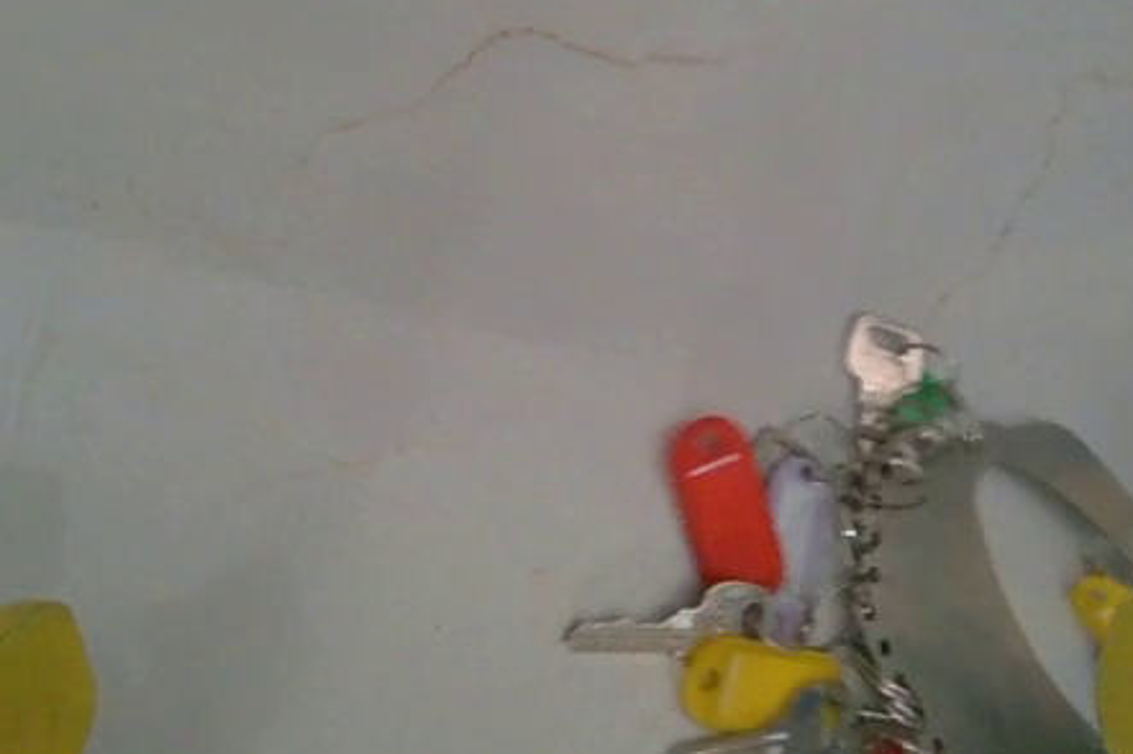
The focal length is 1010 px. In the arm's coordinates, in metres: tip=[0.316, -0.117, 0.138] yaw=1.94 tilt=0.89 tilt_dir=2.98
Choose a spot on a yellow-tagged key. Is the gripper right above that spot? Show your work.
Yellow-tagged key: pixel (742, 686)
Spot straight below the gripper: (259, 613)
Gap right in the picture ≈ 0.109 m
Gap up in the picture ≈ -0.018 m
Picture right, in the arm's axes = (cos(yaw), sin(yaw)) = (cos(1.94), sin(1.94)) = (-0.361, 0.933)
Picture up, in the arm's axes = (-sin(yaw), cos(yaw)) = (-0.933, -0.361)
Move = gap right × picture right + gap up × picture up = 0.109 × (-0.361, 0.933) + (-0.018) × (-0.933, -0.361) = (-0.023, 0.108) m
Target = tip + move = (0.316, -0.117) + (-0.023, 0.108) = (0.293, -0.009) m
Length of the move = √((-0.023)² + 0.108²) = 0.110 m
Lined up (within 0.02 m)? 0.110 ≥ 0.02, so no
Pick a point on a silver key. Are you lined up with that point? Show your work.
Silver key: pixel (731, 609)
Spot straight below the gripper: (259, 613)
Gap right in the picture ≈ 0.111 m
Gap up in the picture ≈ -0.001 m
Picture right, in the arm's axes = (cos(yaw), sin(yaw)) = (cos(1.94), sin(1.94)) = (-0.361, 0.933)
Picture up, in the arm's axes = (-sin(yaw), cos(yaw)) = (-0.933, -0.361)
Move = gap right × picture right + gap up × picture up = 0.111 × (-0.361, 0.933) + (-0.001) × (-0.933, -0.361) = (-0.039, 0.104) m
Target = tip + move = (0.316, -0.117) + (-0.039, 0.104) = (0.277, -0.013) m
Length of the move = √((-0.039)² + 0.104²) = 0.111 m
Lined up (within 0.02 m)? 0.111 ≥ 0.02, so no
